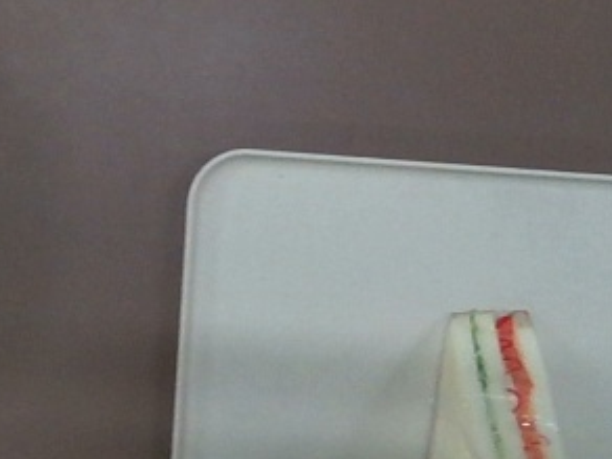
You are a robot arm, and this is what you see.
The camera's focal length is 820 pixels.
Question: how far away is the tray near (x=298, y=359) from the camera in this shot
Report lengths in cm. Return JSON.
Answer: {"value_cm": 49.7}

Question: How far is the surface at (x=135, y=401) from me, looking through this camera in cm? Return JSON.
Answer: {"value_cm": 49.1}

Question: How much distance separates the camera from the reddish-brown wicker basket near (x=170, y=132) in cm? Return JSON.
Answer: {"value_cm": null}

